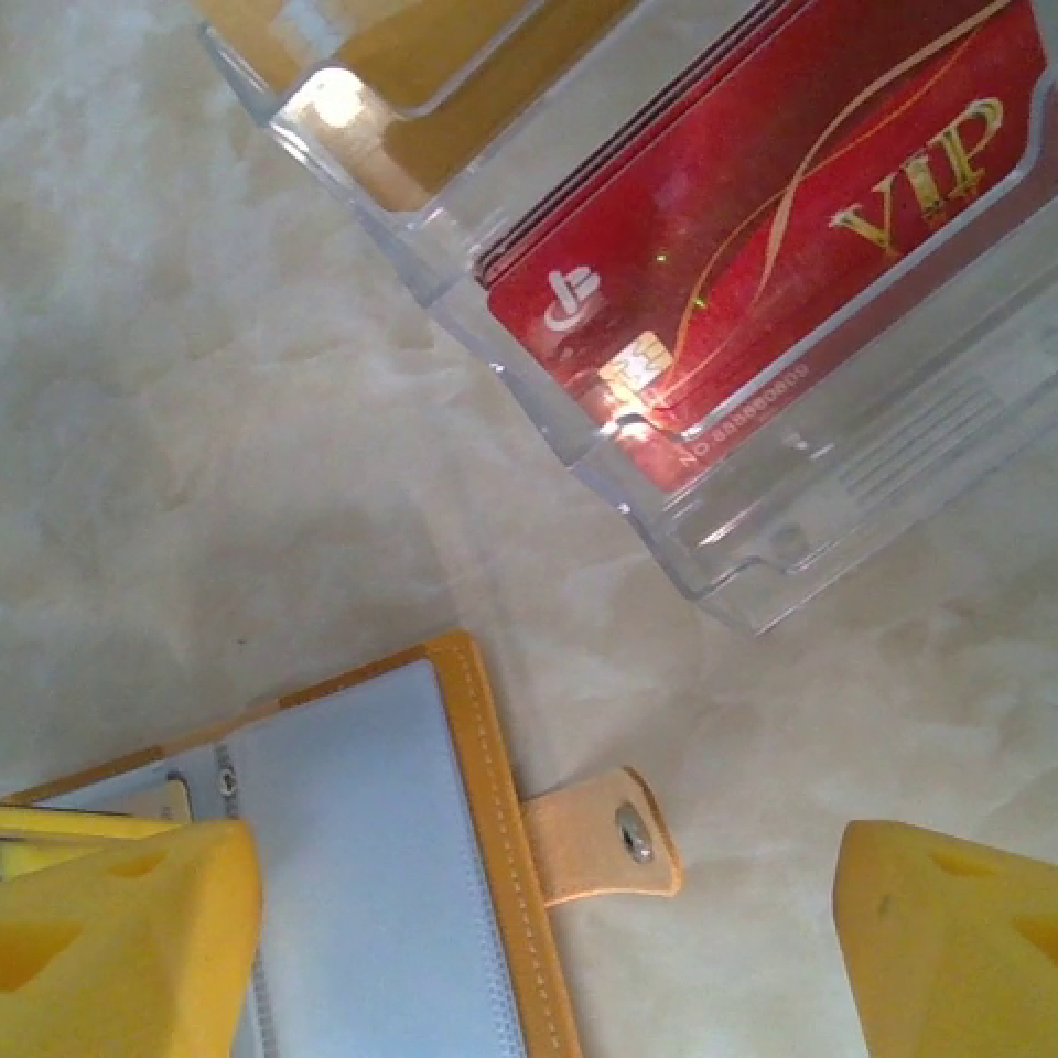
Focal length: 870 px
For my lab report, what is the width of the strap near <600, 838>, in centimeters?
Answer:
3.0 centimeters
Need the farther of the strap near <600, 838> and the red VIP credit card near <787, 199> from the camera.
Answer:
the strap
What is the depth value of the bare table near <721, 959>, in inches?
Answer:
6.5 inches
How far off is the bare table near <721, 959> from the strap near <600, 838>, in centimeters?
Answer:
3.2 centimeters
